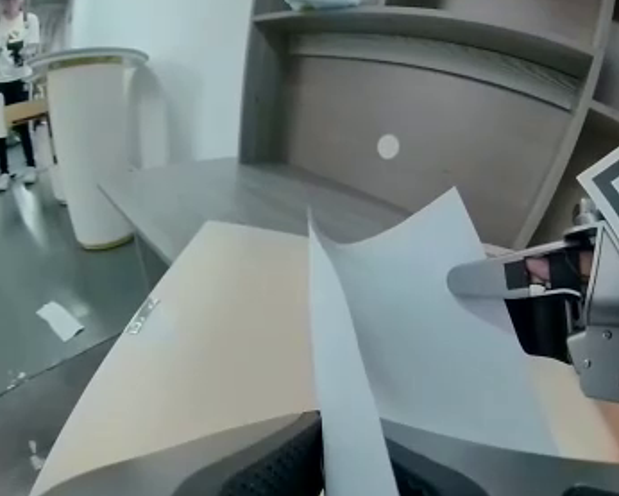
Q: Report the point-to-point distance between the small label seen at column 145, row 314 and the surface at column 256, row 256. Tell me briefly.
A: 4.9 in
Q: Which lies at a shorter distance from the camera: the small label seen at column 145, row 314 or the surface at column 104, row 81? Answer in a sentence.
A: The small label seen at column 145, row 314 is nearer.
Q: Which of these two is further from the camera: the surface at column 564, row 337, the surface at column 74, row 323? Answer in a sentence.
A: The surface at column 74, row 323 is deeper.
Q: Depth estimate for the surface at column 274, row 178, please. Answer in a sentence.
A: The camera is 23.5 in from the surface at column 274, row 178.
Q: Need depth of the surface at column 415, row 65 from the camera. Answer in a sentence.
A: I'd say 17.5 in.
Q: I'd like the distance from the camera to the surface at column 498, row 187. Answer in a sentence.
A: I'd estimate 16.9 in.
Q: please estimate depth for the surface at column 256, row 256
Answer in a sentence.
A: The depth is 11.0 in.
